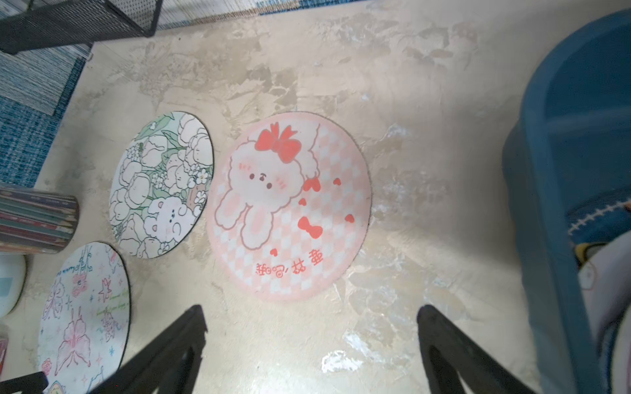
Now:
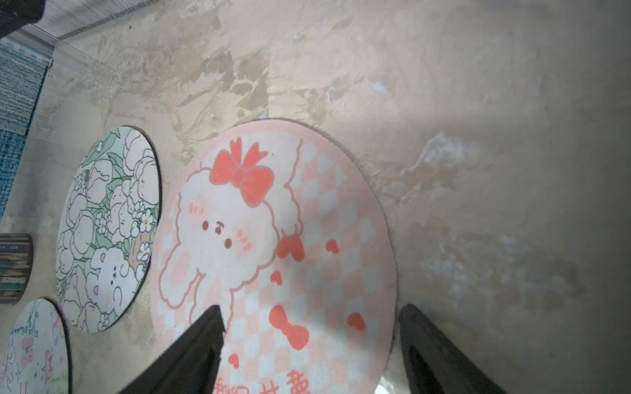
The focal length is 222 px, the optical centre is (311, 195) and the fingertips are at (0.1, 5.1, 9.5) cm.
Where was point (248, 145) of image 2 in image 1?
[283, 127]
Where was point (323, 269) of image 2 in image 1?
[331, 194]
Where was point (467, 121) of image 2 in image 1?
[408, 117]
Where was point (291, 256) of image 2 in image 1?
[312, 189]
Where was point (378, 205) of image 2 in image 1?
[363, 159]
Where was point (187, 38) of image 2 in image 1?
[234, 54]
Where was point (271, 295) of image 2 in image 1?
[299, 211]
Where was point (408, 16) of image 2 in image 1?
[381, 61]
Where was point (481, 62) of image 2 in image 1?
[416, 89]
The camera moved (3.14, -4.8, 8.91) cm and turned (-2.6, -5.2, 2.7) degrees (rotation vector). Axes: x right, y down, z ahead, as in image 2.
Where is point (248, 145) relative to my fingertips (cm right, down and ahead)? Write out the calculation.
In image 1: (283, 127)
Lens distortion: small
With the camera's turn undone = (283, 127) rotated by (2.6, 5.2, -2.7) degrees = (300, 117)
Disparity in x = 300 - 248 = 52 px
Pixels from centre = 300 - 311 = -11 px
Depth = (focal length * move right - pixels from centre * move ahead) / disparity = (222 * 3.14 - (-11) * 8.91) / 52 = (697.08 - (-98.01)) / 52 = 795.09 / 52 = 15.3 cm
Right of the camera ≈ -4.3 cm
Down from the camera ≈ -3.2 cm
Offset = (right, down, depth) - fingertips = (-4.3, -3.2, 15.3) - (0.1, 5.1, 9.5) = (-4.4, -8.3, 5.8) cm
Between the fingers? no
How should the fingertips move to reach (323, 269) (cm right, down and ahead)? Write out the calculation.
In image 1: (331, 194)
Lens distortion: small
With the camera's turn undone = (331, 194) rotated by (2.6, 5.2, -2.7) degrees = (351, 182)
Disparity in y = 182 - 269 = -87 px
Pixels from centre = 182 - 195 = -13 px
Depth = (focal length * move down - pixels from centre * move ahead) / disparity = (222 * (-4.8) - (-13) * 8.91) / (-87) = (-1065.6 - (-115.83)) / (-87) = -949.77 / (-87) = 10.9 cm
Right of the camera ≈ 0.6 cm
Down from the camera ≈ 3.4 cm
Offset = (right, down, depth) - fingertips = (0.6, 3.4, 10.9) - (0.1, 5.1, 9.5) = (0.5, -1.7, 1.4) cm
Between the fingers? no
